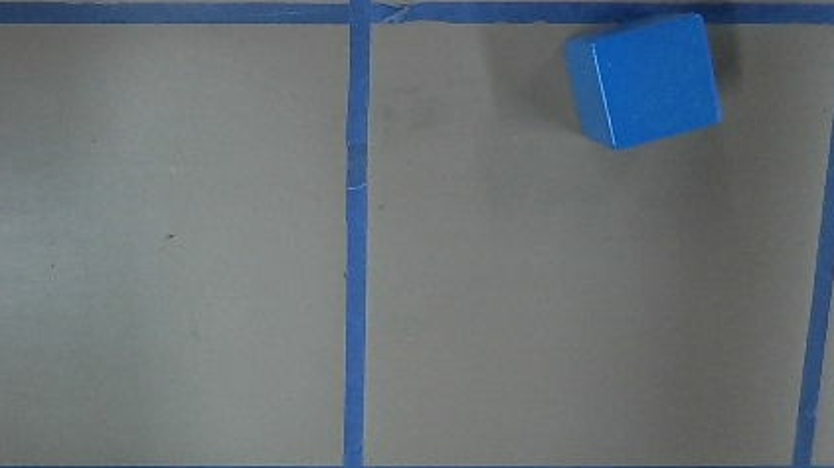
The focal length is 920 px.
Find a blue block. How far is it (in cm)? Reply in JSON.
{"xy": [641, 78], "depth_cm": 39.6}
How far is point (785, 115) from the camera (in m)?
0.452
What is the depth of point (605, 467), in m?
0.488
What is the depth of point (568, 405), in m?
0.481
